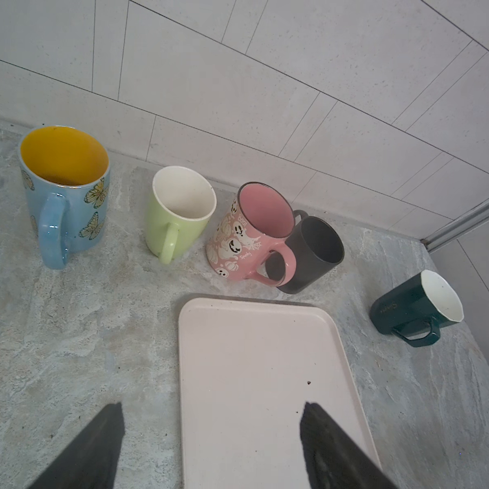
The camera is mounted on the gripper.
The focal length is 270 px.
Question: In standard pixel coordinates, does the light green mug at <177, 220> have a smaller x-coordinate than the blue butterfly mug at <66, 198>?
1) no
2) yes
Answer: 1

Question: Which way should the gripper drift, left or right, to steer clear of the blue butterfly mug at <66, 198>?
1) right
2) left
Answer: 1

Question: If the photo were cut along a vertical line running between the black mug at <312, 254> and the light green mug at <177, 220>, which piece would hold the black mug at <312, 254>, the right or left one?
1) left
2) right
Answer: 2

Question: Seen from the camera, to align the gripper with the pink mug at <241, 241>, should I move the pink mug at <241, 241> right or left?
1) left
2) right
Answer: 1

